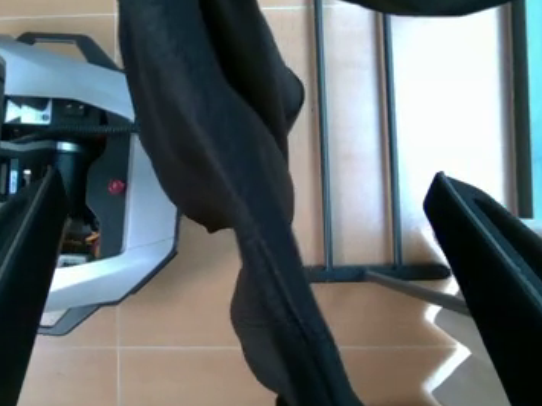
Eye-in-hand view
How much further away from here is point 365,333 than point 75,283? Round it.

0.4 m.

In this picture, how far from the camera is point 283,26? Round it.

1.2 m.

Give me the range from the camera to point 96,229. Round it.

1.0 m.

Less than 1.9 m between the lens and point 361,176?

Yes.

What's the distance from my viewpoint to point 445,74? Round it.

1.3 m.

